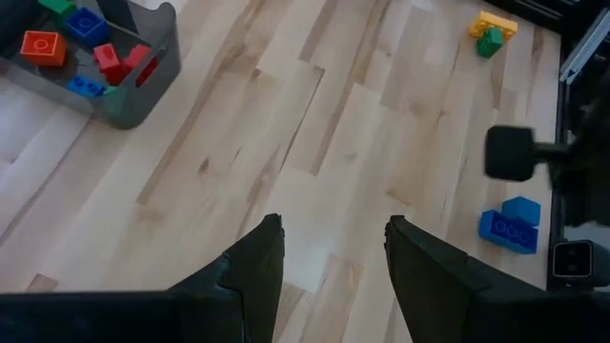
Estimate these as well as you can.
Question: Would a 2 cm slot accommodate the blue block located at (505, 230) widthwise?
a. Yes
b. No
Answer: b. No

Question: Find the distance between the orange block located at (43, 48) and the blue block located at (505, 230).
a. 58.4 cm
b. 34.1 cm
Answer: a. 58.4 cm

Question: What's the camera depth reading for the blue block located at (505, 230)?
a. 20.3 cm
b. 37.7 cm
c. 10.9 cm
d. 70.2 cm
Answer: b. 37.7 cm

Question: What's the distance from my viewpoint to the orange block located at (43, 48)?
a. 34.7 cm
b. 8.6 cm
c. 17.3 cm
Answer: a. 34.7 cm

